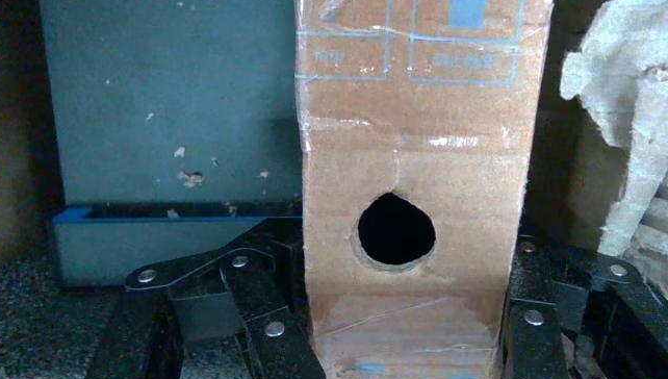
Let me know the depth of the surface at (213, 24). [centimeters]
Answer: It's about 26.7 centimeters away.
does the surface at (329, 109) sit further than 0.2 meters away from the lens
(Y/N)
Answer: N
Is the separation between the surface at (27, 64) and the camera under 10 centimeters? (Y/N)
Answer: N
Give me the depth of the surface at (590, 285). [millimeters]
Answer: Depth: 102 millimeters.
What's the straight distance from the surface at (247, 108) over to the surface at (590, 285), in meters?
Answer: Roughly 0.222 meters.
